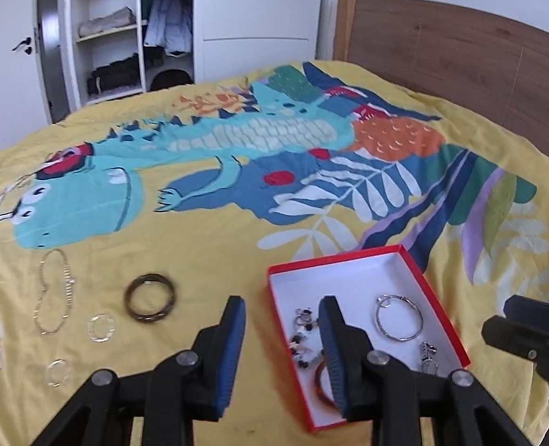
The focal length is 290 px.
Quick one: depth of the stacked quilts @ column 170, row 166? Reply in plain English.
I can't spot any stacked quilts.

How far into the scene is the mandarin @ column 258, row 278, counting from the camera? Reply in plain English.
I don't see the mandarin anywhere in the frame.

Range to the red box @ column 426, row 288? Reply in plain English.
Looks like 34.0 centimetres.

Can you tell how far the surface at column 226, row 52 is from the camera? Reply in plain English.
Estimated at 134.3 centimetres.

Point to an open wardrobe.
column 123, row 7

